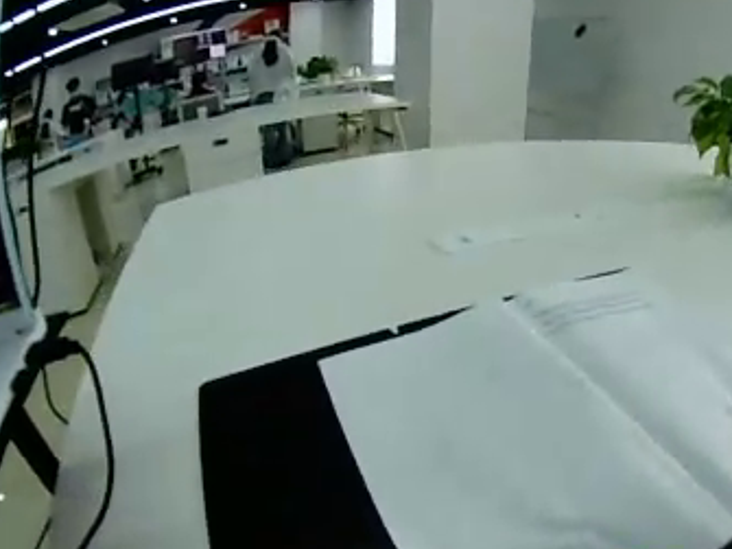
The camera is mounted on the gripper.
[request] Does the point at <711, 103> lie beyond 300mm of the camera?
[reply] Yes
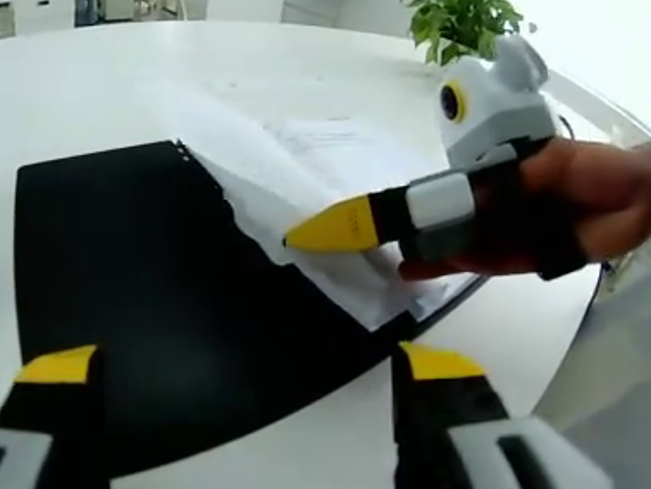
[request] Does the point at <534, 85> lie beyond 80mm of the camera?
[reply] Yes
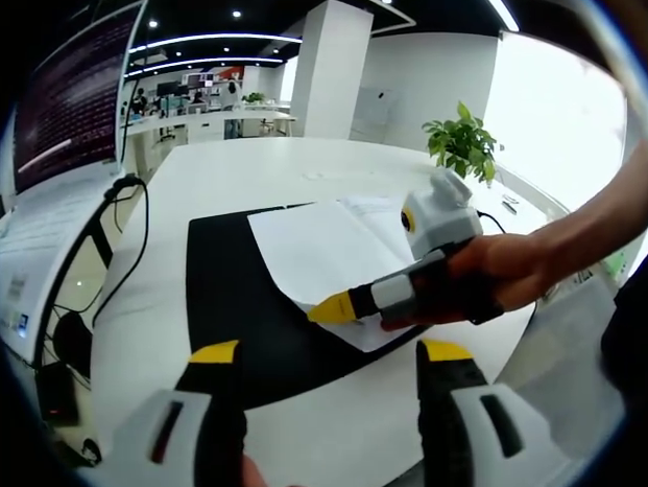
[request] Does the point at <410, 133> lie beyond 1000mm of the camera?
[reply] Yes
